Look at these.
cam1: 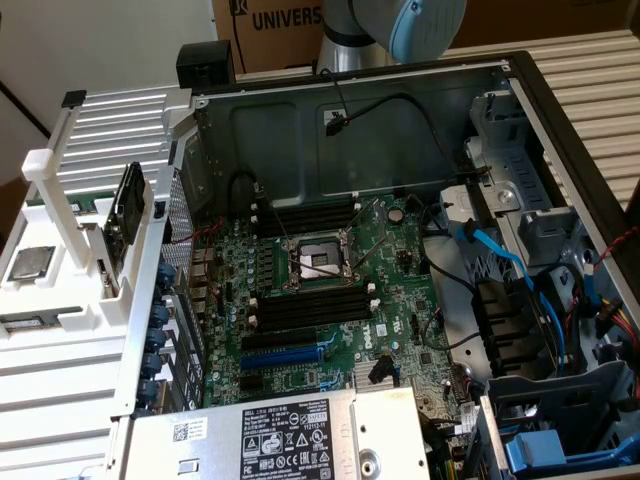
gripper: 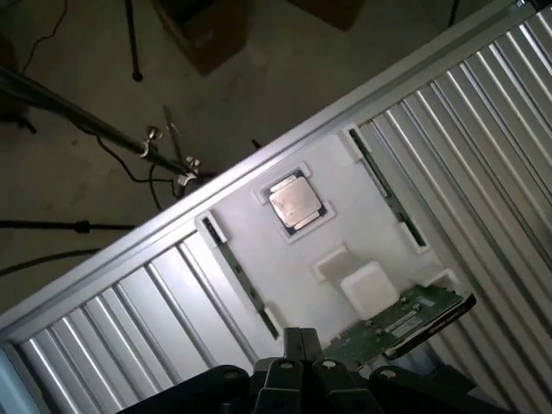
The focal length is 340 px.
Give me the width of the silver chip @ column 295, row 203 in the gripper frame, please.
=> About 44mm.
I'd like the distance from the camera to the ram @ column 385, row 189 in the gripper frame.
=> Maybe 336mm.
